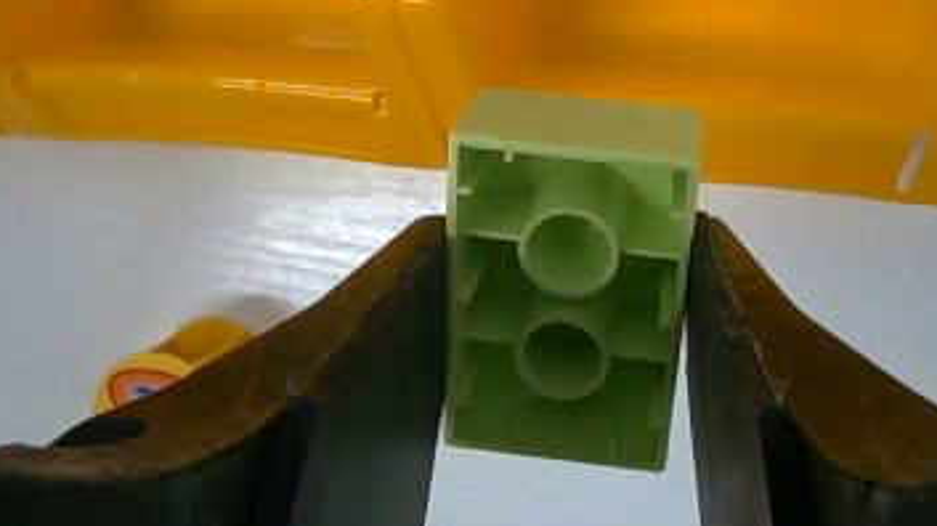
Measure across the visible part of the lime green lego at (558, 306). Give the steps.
Real size ≈ 4.9 cm
Edge pixels: (542, 455), (582, 99)
Apparent size = √((582 - 542)² + (455 - 99)²) = 358 px
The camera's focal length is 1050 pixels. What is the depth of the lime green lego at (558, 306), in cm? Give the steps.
Depth = focal length · real size / apparent size = 1050 · 4.9 / 358 = 14.4 cm
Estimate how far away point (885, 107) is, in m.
0.23
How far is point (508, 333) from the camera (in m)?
0.14
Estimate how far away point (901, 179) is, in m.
0.23
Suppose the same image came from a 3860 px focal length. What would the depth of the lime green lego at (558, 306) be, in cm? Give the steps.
Depth = focal length · real size / apparent size = 3860 · 4.9 / 358 = 52.8 cm
